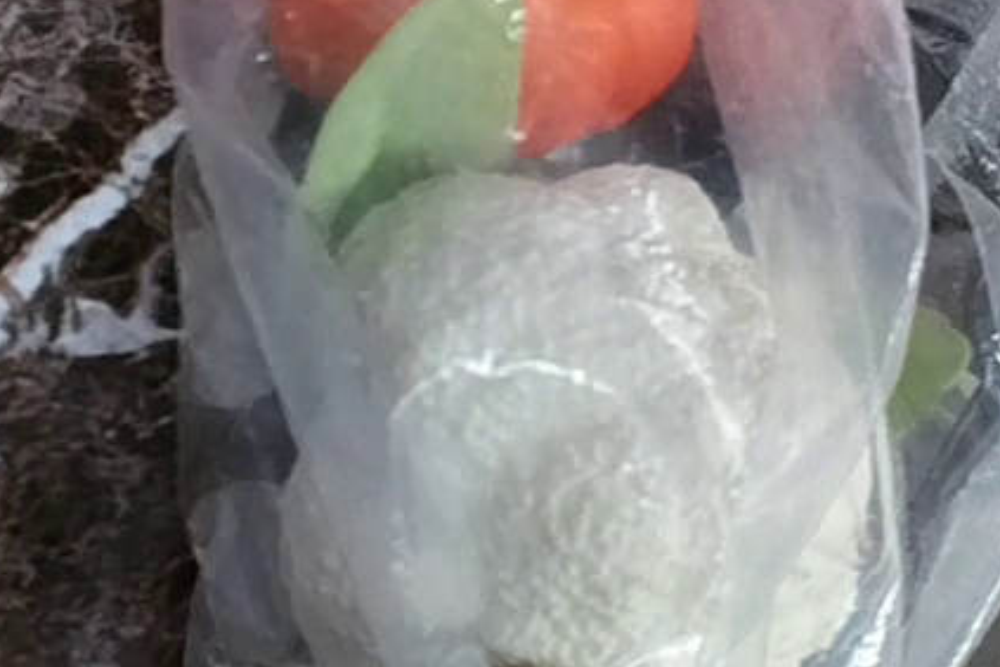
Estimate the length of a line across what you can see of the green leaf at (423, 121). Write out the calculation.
Physical size: about 3.9 cm
Edge pixels: (320, 226), (525, 20)
Size in the image = sqrt((525 - 320)^2 + (226 - 20)^2) = 291 px
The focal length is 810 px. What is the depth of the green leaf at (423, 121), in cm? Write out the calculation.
Depth = focal length * physical size / size in the image = 810 * 3.9 / 291 = 10.9 cm
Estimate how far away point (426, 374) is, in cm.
8.7
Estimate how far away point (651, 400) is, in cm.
8.9
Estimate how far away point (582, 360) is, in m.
0.088
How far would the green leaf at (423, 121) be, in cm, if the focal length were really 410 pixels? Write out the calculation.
Depth = focal length * physical size / size in the image = 410 * 3.9 / 291 = 5.5 cm
